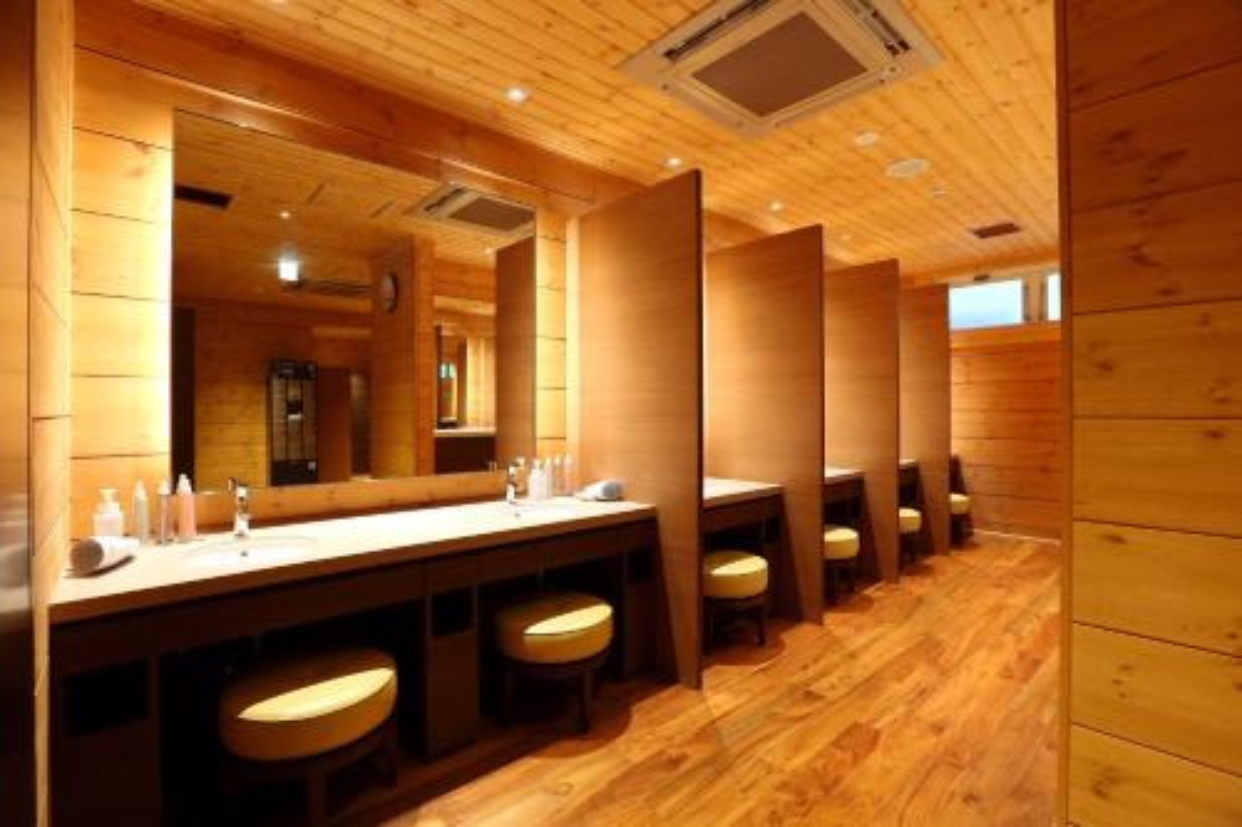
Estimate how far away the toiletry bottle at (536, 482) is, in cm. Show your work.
Endpoints: (536, 458), (536, 501)
Physical size ≈ 21.7 cm
Size in pixels = 501 - 458 = 43 px
Focal length ≈ 580 px
Depth = focal length * physical size / size in pixels = 580 * 21.7 / 43 = 292.7 cm
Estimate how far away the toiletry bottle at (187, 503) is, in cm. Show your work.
Endpoints: (185, 473), (187, 541)
Physical size ≈ 23.4 cm
Size in pixels = sqrt((187 - 185)^2 + (541 - 473)^2) = 68 px
Depth = focal length * physical size / size in pixels = 580 * 23.4 / 68 = 199.6 cm
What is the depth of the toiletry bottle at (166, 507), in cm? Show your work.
Endpoints: (165, 480), (164, 544)
Physical size ≈ 21.9 cm
Size in pixels = sqrt((165 - 164)^2 + (544 - 480)^2) = 64 px
Depth = focal length * physical size / size in pixels = 580 * 21.9 / 64 = 198.5 cm
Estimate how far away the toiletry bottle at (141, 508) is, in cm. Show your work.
Endpoints: (140, 480), (143, 544)
Physical size ≈ 21.1 cm
Size in pixels = sqrt((143 - 140)^2 + (544 - 480)^2) = 64 px
Depth = focal length * physical size / size in pixels = 580 * 21.1 / 64 = 191.2 cm
